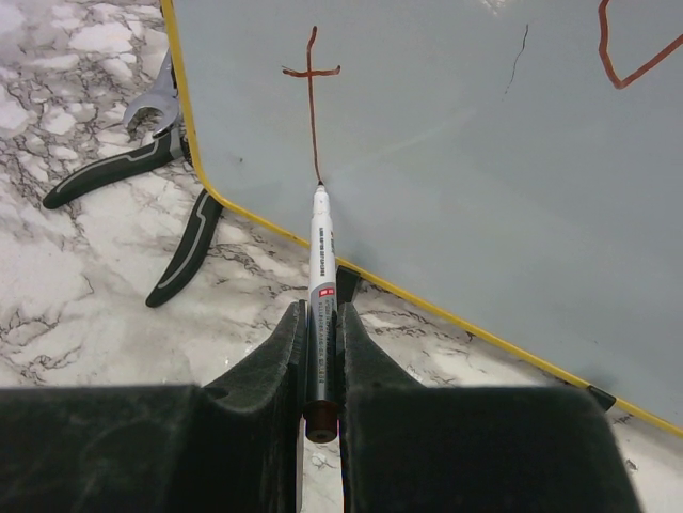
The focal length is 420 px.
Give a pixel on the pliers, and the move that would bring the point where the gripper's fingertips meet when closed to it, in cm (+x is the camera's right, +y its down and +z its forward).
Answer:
(118, 172), offset (-15.6, -8.2, 14.8)

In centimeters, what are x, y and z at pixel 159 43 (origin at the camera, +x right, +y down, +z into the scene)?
(-16.2, -18.9, 36.2)

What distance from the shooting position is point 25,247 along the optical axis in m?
0.28

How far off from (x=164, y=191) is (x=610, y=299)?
0.909 feet

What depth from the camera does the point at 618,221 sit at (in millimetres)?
152

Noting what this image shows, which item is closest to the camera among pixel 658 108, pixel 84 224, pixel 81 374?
pixel 658 108

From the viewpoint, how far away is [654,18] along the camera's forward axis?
11.1 centimetres

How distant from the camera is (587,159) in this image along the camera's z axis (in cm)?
14.3

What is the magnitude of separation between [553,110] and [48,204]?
312 mm

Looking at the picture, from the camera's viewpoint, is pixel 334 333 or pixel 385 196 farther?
pixel 385 196

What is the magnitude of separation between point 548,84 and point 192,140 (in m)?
0.19

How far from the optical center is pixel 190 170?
0.30 m

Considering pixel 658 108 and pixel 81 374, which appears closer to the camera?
pixel 658 108

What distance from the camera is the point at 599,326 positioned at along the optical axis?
0.19 m

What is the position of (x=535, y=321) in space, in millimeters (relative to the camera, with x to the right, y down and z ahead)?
(93, 30, 204)

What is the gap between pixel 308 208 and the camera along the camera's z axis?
0.23 m

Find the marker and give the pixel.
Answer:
(321, 258)

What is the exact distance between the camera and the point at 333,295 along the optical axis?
149 millimetres

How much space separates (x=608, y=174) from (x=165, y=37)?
0.37m
